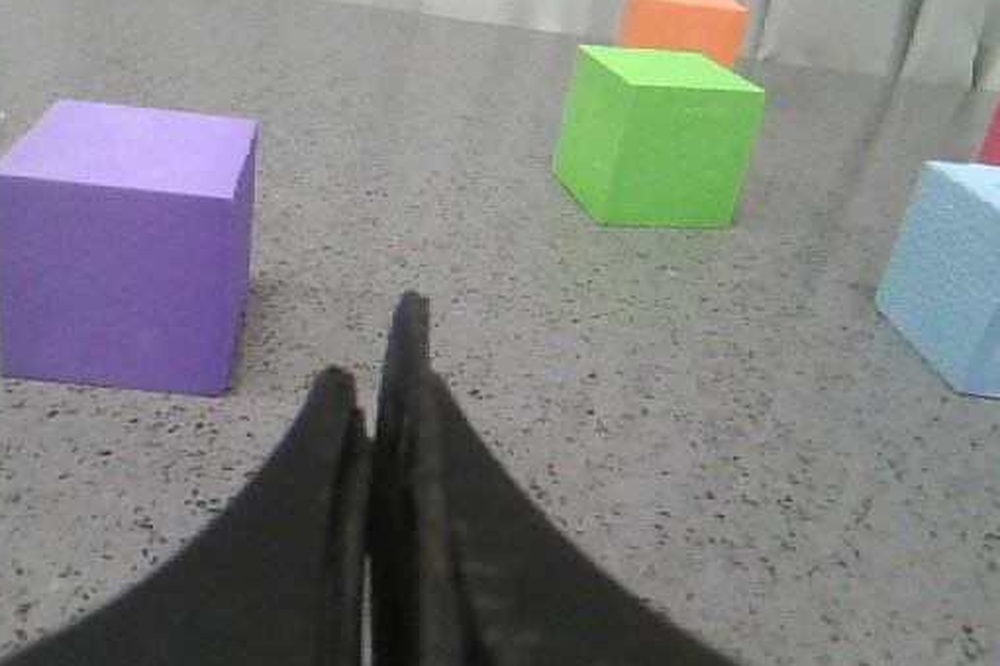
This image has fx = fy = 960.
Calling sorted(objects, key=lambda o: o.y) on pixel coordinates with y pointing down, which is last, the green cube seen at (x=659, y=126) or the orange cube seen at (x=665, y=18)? the green cube
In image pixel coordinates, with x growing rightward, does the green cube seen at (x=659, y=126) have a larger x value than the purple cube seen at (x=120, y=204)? yes
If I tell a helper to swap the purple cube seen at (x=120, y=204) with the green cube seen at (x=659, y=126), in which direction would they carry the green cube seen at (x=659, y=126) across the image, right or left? left
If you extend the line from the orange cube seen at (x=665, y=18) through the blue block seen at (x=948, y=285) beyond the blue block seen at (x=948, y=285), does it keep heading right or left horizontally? right
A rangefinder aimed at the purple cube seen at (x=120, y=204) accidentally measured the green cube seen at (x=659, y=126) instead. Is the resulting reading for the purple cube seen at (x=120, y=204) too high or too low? too high
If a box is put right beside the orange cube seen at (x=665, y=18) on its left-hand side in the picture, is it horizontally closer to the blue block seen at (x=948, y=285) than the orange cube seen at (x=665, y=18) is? no
